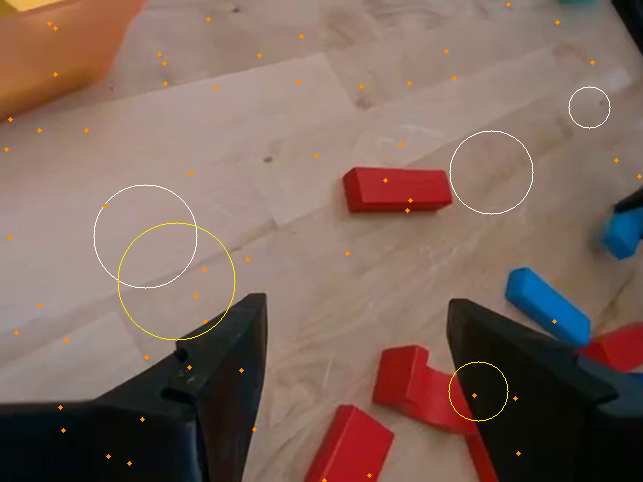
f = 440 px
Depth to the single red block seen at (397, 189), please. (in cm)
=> The single red block seen at (397, 189) sits about 27.4 centimeters away.
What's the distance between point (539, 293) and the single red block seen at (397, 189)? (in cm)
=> About 13.7 centimeters.
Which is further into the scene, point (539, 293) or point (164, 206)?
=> The more distant is point (539, 293).
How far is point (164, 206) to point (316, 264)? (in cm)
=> ~8.7 centimeters
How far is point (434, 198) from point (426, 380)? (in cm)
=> It comes to 11.8 centimeters.
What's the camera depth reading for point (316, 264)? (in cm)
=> Depth: 24.7 centimeters.
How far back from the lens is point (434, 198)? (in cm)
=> I'd estimate 28.8 centimeters.
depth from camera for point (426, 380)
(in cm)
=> It's roughly 23.7 centimeters from the lens.
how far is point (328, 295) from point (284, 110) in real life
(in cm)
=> Roughly 11.7 centimeters.
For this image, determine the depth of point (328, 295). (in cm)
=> Its depth is about 24.6 centimeters.
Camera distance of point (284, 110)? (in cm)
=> Somewhere near 26.9 centimeters.
